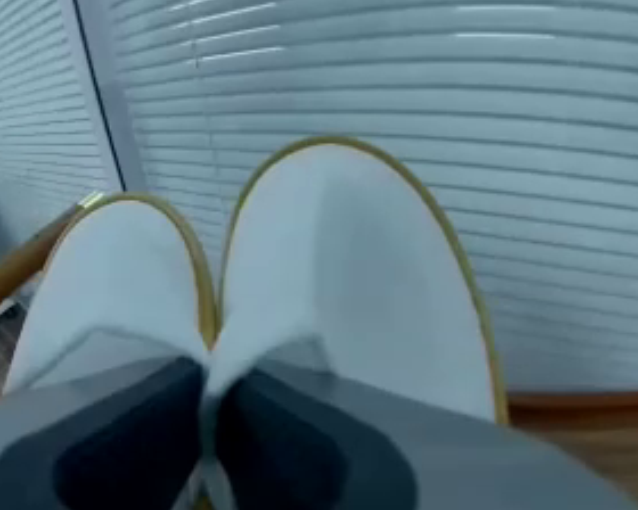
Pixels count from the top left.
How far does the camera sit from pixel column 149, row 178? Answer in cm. The depth is 46.1 centimetres.
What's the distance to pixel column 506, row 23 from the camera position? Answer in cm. Close to 23.2 centimetres.
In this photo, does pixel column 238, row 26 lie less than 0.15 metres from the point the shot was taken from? no
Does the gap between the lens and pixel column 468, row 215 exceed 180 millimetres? yes
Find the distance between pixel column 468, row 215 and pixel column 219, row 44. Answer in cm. I get 30.4 centimetres.
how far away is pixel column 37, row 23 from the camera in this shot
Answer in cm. It's about 34.9 centimetres away.
